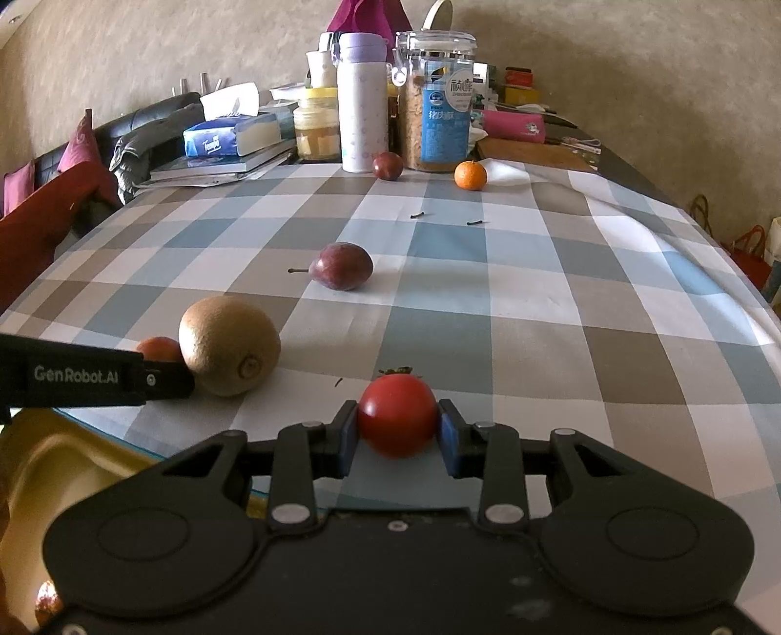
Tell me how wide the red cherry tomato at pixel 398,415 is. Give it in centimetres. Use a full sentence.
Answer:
In reality, the red cherry tomato at pixel 398,415 is 3.1 cm wide.
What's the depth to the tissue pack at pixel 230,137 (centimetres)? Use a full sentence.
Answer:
Along the camera's viewing axis, the tissue pack at pixel 230,137 is 48.7 cm out.
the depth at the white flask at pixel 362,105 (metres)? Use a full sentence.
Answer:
From where the picture was taken, the white flask at pixel 362,105 is about 0.403 m away.
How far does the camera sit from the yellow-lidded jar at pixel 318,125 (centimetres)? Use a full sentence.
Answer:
The yellow-lidded jar at pixel 318,125 is at a depth of 47.7 cm.
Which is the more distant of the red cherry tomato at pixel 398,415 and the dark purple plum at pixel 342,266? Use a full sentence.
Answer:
Looking at the red cherry tomato at pixel 398,415 and the dark purple plum at pixel 342,266, the one further back is the dark purple plum.
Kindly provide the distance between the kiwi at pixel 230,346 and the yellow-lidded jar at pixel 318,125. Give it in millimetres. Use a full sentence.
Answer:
A string stretched from the kiwi at pixel 230,346 to the yellow-lidded jar at pixel 318,125 would measure 439 mm.
